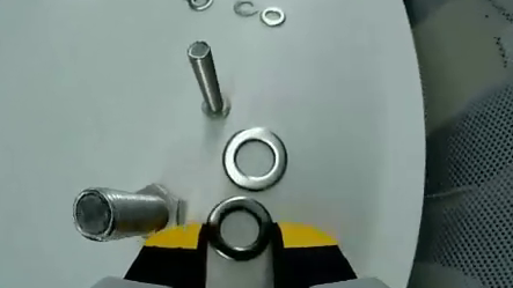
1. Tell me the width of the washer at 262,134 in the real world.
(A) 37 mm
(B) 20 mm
A
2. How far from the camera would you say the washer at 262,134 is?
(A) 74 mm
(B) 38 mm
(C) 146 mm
C
